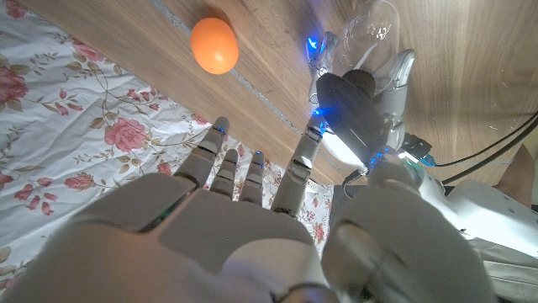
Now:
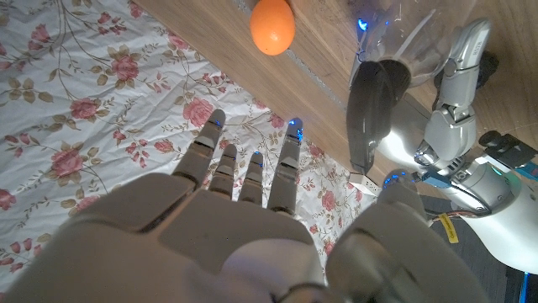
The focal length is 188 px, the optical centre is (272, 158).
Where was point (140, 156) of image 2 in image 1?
[42, 200]
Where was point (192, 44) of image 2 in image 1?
[110, 55]
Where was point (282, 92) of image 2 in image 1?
[225, 107]
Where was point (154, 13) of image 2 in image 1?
[48, 15]
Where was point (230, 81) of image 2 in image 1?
[163, 96]
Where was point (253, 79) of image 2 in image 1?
[191, 95]
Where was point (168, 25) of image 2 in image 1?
[72, 32]
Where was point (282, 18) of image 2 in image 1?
[226, 39]
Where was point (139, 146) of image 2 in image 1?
[38, 187]
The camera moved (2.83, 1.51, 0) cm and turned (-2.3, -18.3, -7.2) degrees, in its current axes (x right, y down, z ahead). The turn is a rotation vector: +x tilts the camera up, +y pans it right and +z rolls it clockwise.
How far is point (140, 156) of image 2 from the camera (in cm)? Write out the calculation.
Same point in image 1: (42, 200)
Lens distortion: small
Without the rotation = (42, 200) rotated by (2.3, 18.3, 7.2) degrees = (151, 164)
Shift in x = 151 − 140 = 11 px
Pixels from centre = 151 − 272 = -121 px
Depth = (focal length × move right − pixels from centre × move ahead) / shift = (188 × 2.83 − (-121) × 0) / 11 = (532.04 − 0) / 11 = 532.04 / 11 = 48.4 cm
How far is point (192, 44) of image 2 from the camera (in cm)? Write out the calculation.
Same point in image 1: (110, 55)
Lens distortion: small, but non-square pixels can throw off triangulation
Estimated depth ≈ 51.2 cm
